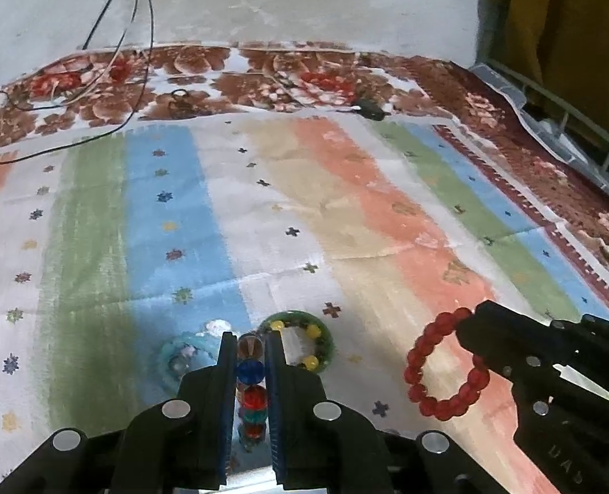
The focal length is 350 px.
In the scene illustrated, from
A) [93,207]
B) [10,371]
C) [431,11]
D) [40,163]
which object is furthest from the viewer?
[431,11]

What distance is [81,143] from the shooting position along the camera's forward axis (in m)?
0.51

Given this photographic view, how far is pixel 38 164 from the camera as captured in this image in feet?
1.48

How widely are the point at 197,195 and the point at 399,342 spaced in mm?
316

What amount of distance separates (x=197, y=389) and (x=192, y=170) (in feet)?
1.52

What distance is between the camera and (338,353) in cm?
32.3

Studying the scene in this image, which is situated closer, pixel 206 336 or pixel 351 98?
pixel 206 336

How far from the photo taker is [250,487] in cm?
21.5

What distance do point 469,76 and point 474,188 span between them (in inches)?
25.52

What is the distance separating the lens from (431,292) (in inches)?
15.85

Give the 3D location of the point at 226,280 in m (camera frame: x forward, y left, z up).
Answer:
(0.363, 0.082, -0.035)

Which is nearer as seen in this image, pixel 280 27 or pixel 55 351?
pixel 55 351

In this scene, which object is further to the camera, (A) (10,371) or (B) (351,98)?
(B) (351,98)

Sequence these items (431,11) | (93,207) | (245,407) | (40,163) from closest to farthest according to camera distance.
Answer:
(245,407) → (93,207) → (40,163) → (431,11)

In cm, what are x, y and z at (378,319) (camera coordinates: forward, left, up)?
(35.9, -7.8, -7.5)

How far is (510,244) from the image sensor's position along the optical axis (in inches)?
20.71

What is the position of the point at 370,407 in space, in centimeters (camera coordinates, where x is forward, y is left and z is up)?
(28.7, -6.3, -14.1)

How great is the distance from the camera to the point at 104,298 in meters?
0.32

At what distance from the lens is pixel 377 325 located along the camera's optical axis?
1.162 ft

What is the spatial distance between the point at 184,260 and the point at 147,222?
84 mm

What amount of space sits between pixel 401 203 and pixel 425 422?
33.4 centimetres

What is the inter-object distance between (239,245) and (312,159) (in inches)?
9.68

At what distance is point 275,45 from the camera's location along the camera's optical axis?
85.6 cm
